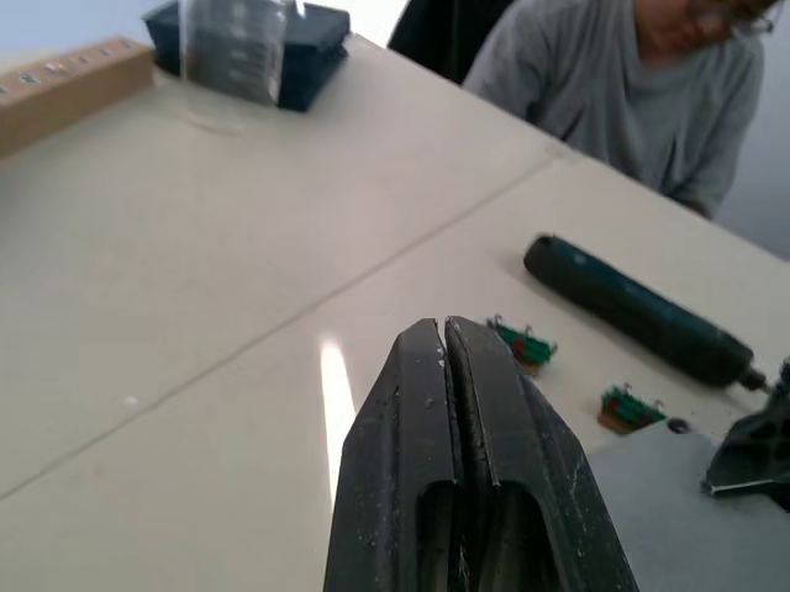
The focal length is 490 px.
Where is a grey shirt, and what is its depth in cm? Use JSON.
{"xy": [561, 64], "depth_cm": 81.9}
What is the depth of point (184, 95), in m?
0.459
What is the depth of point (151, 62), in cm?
44.4
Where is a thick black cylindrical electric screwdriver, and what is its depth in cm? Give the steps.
Pixel: (681, 338)
Edge pixels: (635, 338), (659, 296)
Apparent size = √((659 - 635)² + (338 - 296)²) = 48 px
Actual size ≈ 3.5 cm
Depth = focal length × actual size / apparent size = 490 × 3.5 / 48 = 35.7 cm
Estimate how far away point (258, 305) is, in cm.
29.2
